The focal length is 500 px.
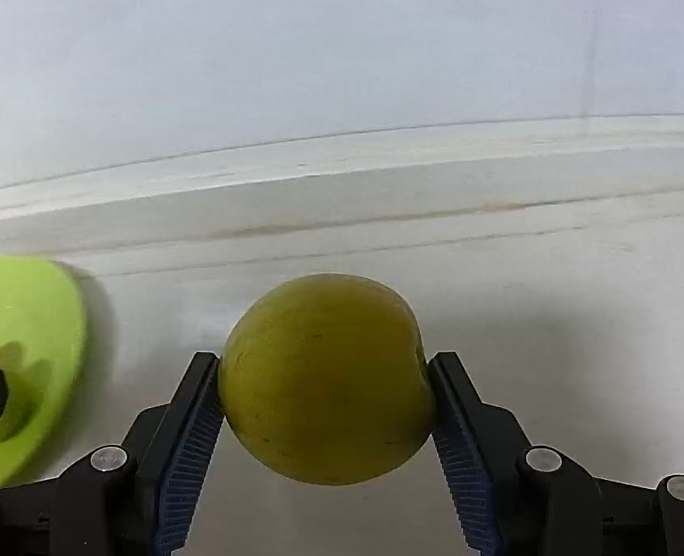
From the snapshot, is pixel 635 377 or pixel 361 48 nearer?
pixel 635 377

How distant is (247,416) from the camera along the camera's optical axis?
0.345 ft

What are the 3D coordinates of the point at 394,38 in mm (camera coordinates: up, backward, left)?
(143, -276, -33)

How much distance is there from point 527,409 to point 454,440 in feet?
0.524

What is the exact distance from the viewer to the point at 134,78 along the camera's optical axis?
28.4cm

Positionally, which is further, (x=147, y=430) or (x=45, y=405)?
(x=45, y=405)

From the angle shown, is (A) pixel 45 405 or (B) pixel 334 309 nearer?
(B) pixel 334 309

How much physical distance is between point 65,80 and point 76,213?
103 mm

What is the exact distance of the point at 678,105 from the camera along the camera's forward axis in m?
0.307

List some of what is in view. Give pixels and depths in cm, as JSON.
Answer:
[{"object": "big round apple", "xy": [325, 388], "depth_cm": 10.0}, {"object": "pale glossy counter", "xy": [601, 320], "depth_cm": 27.0}, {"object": "flat lime plate", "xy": [50, 311], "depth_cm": 29.4}]

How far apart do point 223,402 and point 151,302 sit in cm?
22.8

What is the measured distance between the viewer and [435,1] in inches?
10.20

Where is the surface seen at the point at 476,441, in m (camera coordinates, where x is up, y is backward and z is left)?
(-0.031, -0.089, -0.025)

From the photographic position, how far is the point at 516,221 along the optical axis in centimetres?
33.8

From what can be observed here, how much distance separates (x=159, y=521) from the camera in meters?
0.072

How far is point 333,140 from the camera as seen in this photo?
12.76 inches

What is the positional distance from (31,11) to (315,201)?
236mm

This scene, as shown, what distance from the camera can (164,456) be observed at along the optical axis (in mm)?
83
